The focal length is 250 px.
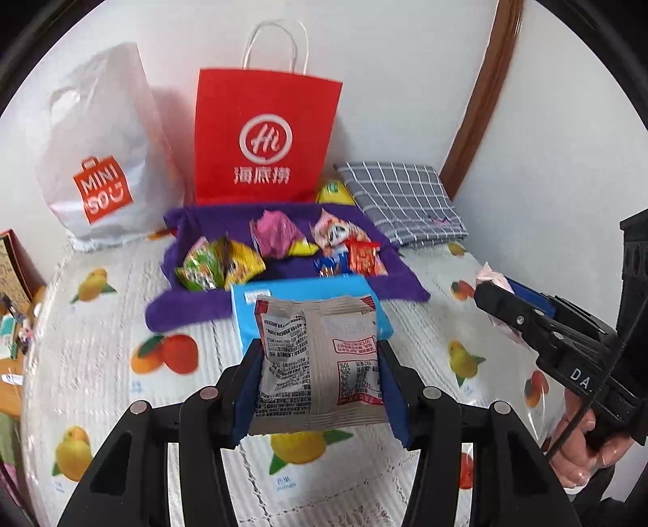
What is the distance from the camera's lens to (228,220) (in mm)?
402

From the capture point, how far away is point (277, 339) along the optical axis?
10.9 centimetres

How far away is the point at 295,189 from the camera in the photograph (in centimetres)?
42.9

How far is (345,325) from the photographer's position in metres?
0.117

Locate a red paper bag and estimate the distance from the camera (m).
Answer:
[263,137], 0.336 m

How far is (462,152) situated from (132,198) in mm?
815

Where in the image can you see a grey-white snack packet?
(319, 365)

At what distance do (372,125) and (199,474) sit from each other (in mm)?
626

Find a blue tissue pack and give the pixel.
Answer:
(251, 295)

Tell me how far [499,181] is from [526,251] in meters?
0.211

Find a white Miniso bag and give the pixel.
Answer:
[101,161]

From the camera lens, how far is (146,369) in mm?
205

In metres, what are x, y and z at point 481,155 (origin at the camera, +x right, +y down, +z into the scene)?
(0.481, -0.374, 0.552)

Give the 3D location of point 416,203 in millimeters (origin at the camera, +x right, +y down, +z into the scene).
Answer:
(239, -192, 562)

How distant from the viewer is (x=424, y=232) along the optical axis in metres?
0.486

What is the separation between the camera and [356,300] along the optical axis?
0.132 m

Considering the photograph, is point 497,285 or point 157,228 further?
point 157,228

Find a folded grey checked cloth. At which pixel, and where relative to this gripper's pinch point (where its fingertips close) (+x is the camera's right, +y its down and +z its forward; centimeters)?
[400, 202], offset (18.8, -21.8, 40.4)

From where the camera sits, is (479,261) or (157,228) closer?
(157,228)

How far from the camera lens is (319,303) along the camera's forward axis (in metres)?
0.125

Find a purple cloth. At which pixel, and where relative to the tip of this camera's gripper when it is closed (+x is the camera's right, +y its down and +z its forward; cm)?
(190, 307), offset (-14.2, -0.6, 11.7)

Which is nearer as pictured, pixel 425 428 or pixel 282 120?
pixel 425 428

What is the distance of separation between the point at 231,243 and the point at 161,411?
0.840ft
